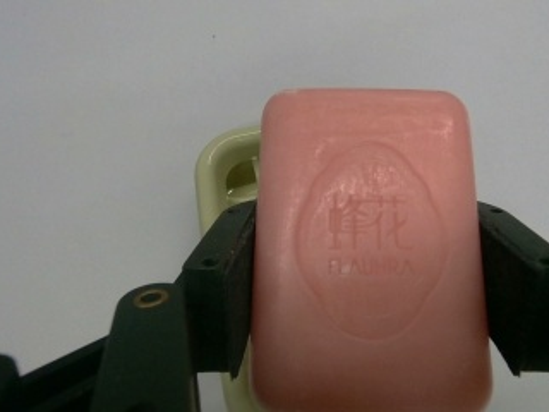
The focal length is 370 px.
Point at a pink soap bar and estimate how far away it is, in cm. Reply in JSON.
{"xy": [369, 332], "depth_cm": 6.8}
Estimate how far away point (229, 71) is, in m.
0.21
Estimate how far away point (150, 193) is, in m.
0.19
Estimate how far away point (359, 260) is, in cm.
7.1
